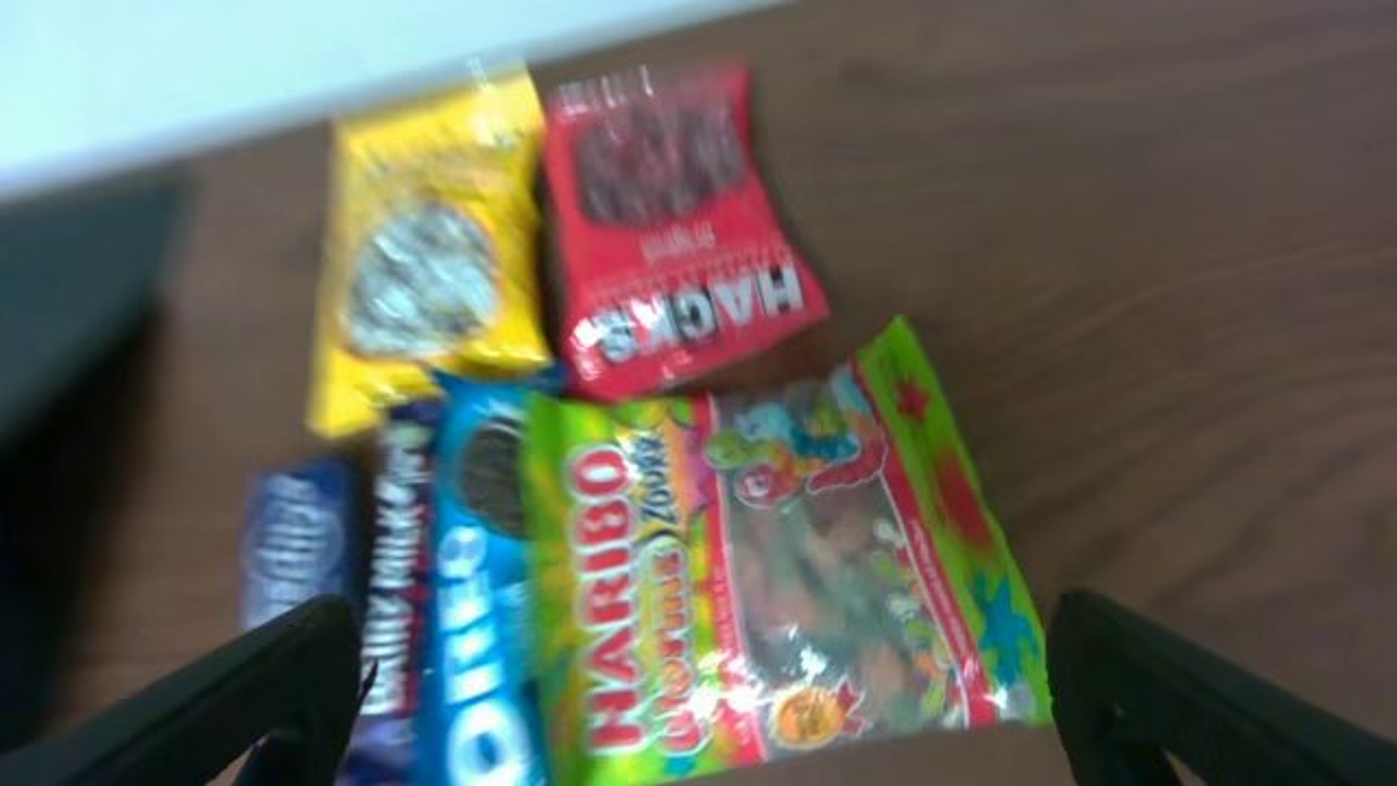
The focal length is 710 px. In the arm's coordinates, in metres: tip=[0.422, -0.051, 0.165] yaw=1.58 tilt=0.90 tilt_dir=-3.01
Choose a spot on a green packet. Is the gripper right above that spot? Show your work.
Green packet: at (789, 614)
Going straight down, the gripper lands at: (765, 704)
Error right in the image: about 0.009 m
Error up in the image: about 0.028 m
Image right, in the arm's axes = (cos(yaw), sin(yaw)) = (cos(1.58), sin(1.58)) = (-0.009, 1.000)
Image up, in the arm's axes = (-sin(yaw), cos(yaw)) = (-1.000, -0.009)
Move = error right * image right + error up * image up = 0.009 * (-0.009, 1.000) + 0.028 * (-1.000, -0.009) = (-0.028, 0.009) m
Goal = tip + move = (0.422, -0.051) + (-0.028, 0.009) = (0.394, -0.042) m
Distance to move = sqrt((-0.028)^2 + 0.009^2) = 0.029 m
Lined up (within 0.02 m)? 0.029 >= 0.02, so no
